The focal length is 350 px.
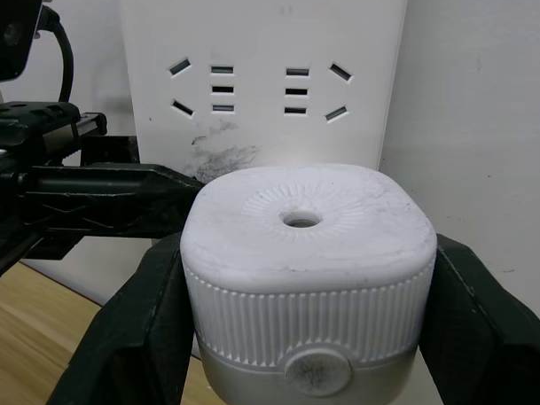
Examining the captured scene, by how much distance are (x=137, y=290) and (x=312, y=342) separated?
0.036 meters

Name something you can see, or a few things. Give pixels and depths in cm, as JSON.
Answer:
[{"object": "white heater", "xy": [305, 255], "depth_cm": 6.6}]

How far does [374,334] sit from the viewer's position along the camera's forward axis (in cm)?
6.8

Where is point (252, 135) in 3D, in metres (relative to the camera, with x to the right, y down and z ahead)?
(-0.006, -0.023, 0.117)

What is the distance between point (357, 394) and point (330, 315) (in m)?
0.022

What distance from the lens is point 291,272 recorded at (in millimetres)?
63

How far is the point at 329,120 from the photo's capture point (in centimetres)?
11.5

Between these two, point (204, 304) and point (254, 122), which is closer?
point (204, 304)

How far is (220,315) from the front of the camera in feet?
0.225

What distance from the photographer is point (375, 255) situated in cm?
6.6

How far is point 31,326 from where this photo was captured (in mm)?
365

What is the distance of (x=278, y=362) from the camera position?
70mm

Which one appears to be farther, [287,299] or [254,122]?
[254,122]

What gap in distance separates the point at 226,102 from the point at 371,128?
49 millimetres

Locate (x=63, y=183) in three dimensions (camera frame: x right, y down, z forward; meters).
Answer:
(-0.070, -0.006, 0.115)

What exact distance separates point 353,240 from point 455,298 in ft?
0.077

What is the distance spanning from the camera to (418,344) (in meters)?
0.080
